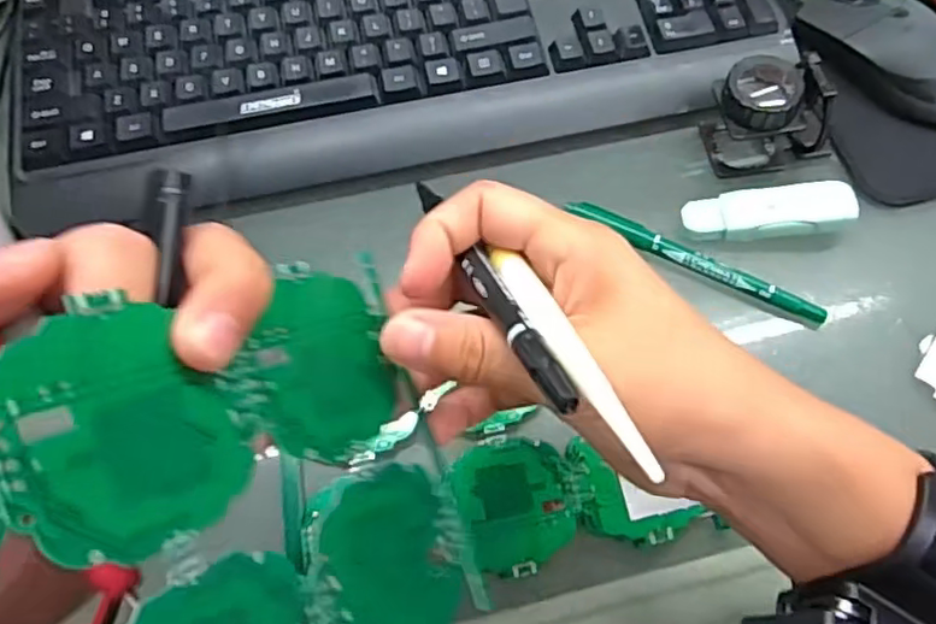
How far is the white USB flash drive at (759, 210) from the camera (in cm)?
38.0
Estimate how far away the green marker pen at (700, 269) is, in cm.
37.3
